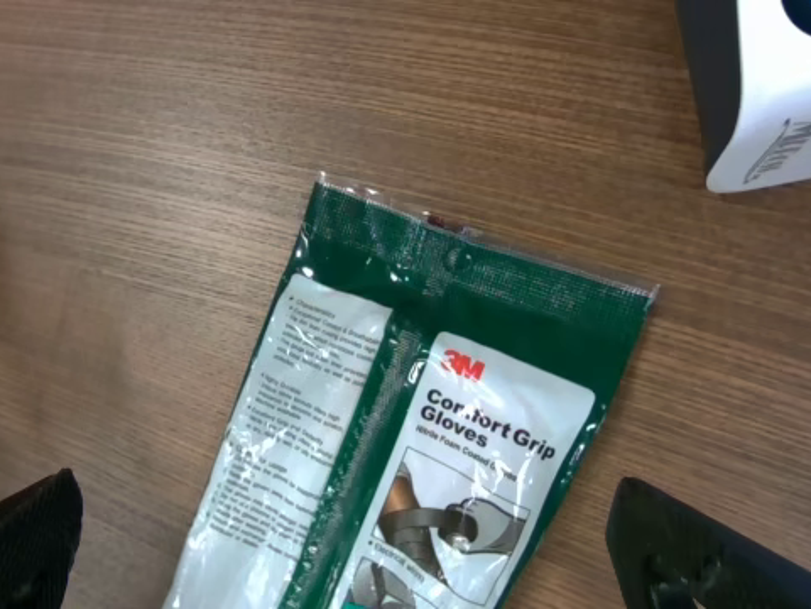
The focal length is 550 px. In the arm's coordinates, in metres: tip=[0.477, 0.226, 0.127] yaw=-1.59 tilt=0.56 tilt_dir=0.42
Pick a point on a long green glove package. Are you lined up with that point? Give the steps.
Long green glove package: pixel (441, 354)
Where the gripper would land: (426, 417)
Error right in the picture ≈ 0.006 m
Error up in the picture ≈ 0.024 m
Picture right, in the arm's axes = (cos(yaw), sin(yaw)) = (cos(-1.59), sin(-1.59)) = (-0.019, -1.000)
Picture up, in the arm's axes = (-sin(yaw), cos(yaw)) = (1.000, -0.019)
Move = error right × picture right + error up × picture up = 0.006 × (-0.019, -1.000) + 0.024 × (1.000, -0.019) = (0.024, -0.006) m
New position = tip + move = (0.477, 0.226) + (0.024, -0.006) = (0.501, 0.220) m
Length of the move = √(0.024² + (-0.006)²) = 0.025 m
Lined up (within 0.02 m)? 0.025 ≥ 0.02, so no
